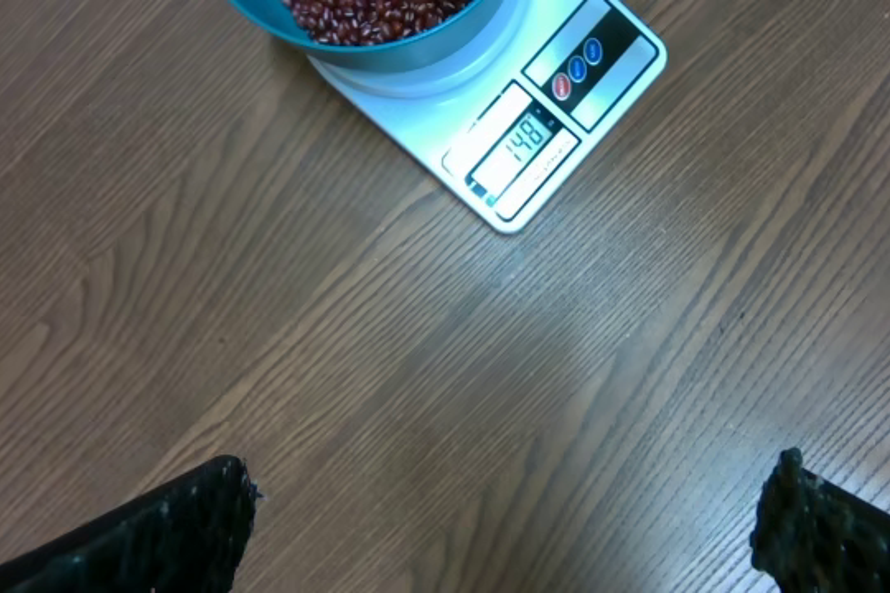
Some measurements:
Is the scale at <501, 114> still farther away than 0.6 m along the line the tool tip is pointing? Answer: no
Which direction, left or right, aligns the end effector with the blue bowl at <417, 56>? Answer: The answer is left.
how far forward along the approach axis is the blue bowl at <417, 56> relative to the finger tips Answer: About 23.3 cm, forward only.
